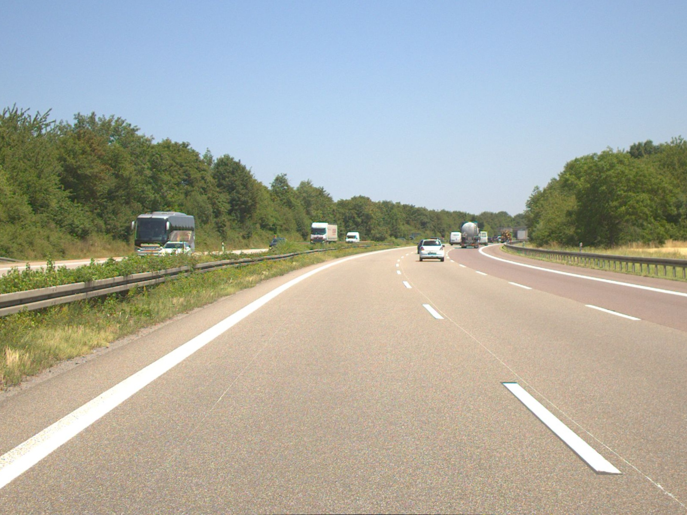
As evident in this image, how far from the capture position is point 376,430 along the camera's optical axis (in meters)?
11.7

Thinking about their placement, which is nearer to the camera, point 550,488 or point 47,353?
point 550,488

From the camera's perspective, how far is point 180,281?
1465 inches

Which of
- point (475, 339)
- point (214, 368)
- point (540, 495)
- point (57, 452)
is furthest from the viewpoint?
point (475, 339)

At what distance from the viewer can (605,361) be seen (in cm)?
1829

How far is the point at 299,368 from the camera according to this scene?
17.1m

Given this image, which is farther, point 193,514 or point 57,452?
point 57,452

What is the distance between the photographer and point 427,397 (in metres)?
14.2

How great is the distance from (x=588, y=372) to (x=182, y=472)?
8.25m

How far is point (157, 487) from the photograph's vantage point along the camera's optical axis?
898 centimetres

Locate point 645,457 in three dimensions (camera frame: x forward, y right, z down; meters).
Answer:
(10.37, 2.14, 1.40)

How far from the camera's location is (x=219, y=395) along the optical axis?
46.4 feet

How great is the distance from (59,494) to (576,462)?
11.6ft

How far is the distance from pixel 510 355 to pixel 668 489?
1016cm

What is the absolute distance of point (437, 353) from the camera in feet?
64.3

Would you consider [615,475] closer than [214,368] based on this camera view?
Yes

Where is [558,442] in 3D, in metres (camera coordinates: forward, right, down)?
(11.10, 1.62, 1.39)

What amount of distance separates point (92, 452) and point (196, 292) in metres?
26.7

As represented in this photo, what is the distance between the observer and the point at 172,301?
102ft

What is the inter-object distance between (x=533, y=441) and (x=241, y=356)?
8287 mm

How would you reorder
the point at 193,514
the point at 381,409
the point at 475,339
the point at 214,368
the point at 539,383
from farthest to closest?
the point at 475,339 > the point at 214,368 > the point at 539,383 > the point at 381,409 > the point at 193,514

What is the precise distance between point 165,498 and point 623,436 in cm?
420

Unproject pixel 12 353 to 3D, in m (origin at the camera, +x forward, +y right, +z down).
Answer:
(17.18, -3.85, 1.12)
